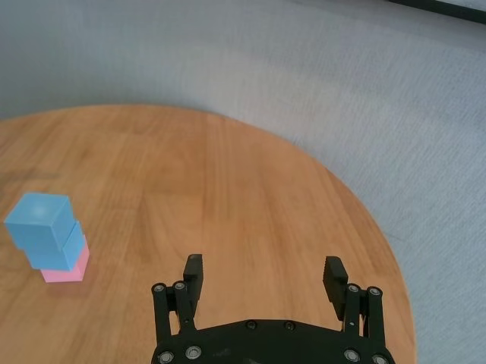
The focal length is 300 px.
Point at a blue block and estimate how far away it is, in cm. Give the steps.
Pixel: (39, 224)
Edges: (39, 193), (39, 252)
Apparent size = 252 - 193 = 59 px
Physical size ~ 4.4 cm
Distance from the camera = focal length * physical size / apparent size = 300 * 4.4 / 59 = 22.4 cm
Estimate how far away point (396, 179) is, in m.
0.50
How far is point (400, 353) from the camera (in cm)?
26.6
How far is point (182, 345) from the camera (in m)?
0.10
